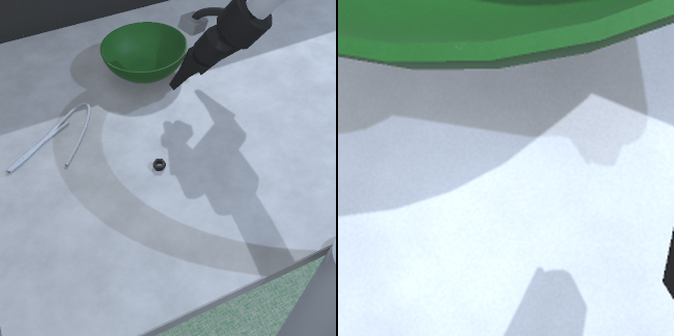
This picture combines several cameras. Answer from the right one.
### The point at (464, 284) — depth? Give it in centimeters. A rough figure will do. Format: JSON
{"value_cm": 13}

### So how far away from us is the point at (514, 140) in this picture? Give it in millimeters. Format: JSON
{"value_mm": 134}

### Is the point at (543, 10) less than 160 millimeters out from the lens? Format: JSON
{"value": true}

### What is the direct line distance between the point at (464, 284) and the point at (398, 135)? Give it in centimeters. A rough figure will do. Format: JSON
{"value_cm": 4}

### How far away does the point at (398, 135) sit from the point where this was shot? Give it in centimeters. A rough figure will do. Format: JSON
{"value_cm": 14}

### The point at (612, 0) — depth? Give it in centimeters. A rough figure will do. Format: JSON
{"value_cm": 11}

